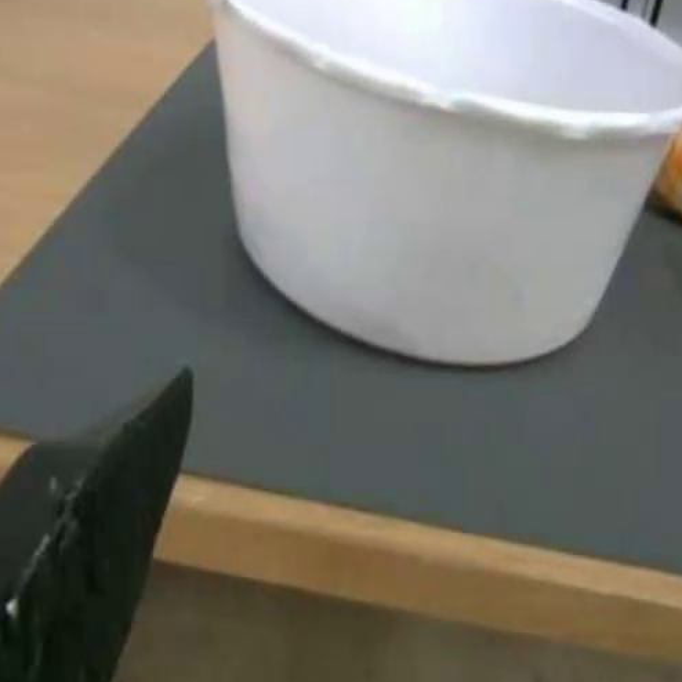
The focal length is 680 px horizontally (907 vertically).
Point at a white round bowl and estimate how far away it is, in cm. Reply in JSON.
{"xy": [449, 123], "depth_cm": 21.2}
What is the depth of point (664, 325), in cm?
33.6
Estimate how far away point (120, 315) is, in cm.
26.2
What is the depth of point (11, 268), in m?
0.27
